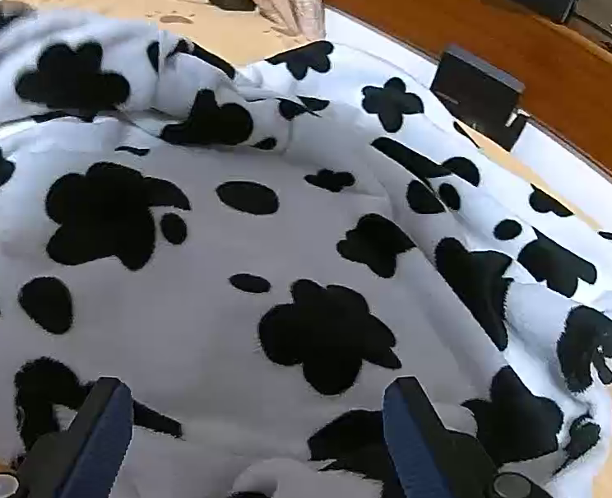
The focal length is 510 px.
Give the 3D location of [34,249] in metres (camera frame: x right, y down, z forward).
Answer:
(-0.123, 0.000, 0.207)

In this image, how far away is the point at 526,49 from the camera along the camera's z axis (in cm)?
48.4

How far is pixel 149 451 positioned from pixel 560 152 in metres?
0.51

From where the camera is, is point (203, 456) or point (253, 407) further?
point (253, 407)

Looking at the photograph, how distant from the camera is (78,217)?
0.23m

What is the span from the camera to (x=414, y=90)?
46.7cm

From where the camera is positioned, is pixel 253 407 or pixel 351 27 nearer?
pixel 253 407

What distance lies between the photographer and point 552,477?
0.18 metres

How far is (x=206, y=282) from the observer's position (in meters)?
0.23

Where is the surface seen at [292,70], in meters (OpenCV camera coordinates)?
(-0.010, -0.156, 0.426)

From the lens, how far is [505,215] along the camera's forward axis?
0.34 m

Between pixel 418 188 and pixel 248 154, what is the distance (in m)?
0.11

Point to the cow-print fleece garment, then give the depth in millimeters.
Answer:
(216,250), 245 millimeters

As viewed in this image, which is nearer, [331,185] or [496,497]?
[496,497]

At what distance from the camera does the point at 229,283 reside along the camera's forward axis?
0.23 meters

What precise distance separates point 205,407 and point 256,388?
0.02 meters

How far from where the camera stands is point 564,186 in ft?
1.67

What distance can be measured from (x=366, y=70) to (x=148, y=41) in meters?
0.23
